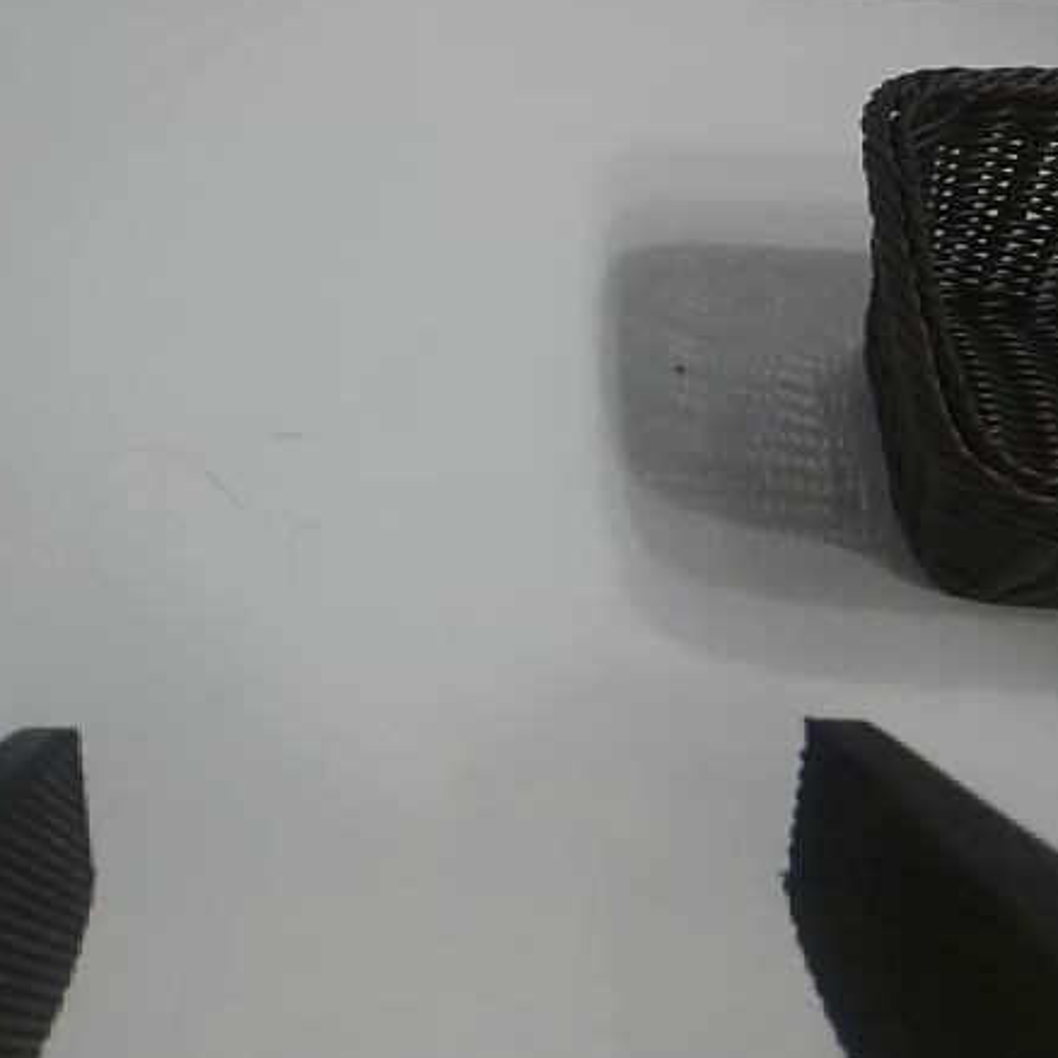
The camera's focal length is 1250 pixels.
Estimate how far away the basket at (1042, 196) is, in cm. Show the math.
Physical span ~ 18.6 cm
Opposite edges: (1036, 71), (1036, 605)
Span in the image = 605 - 71 = 534 px
Distance from the camera = focal length * physical span / span in the image = 1250 * 18.6 / 534 = 43.5 cm
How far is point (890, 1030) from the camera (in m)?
0.103
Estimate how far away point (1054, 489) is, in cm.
34.1
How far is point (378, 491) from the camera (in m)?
0.441
